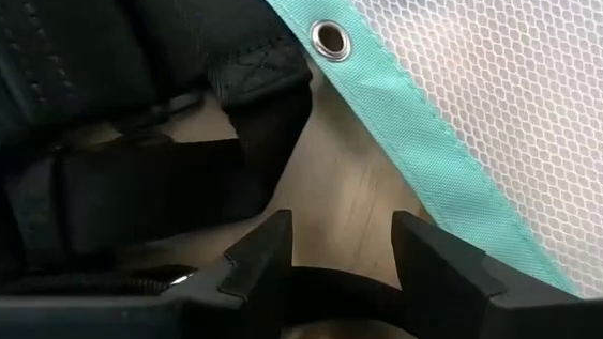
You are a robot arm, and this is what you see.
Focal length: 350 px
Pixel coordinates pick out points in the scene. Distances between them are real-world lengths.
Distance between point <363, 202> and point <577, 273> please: 89 millimetres.
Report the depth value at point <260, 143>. 107 millimetres.
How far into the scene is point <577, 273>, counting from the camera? 128 millimetres.
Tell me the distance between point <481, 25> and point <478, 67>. 16 millimetres.
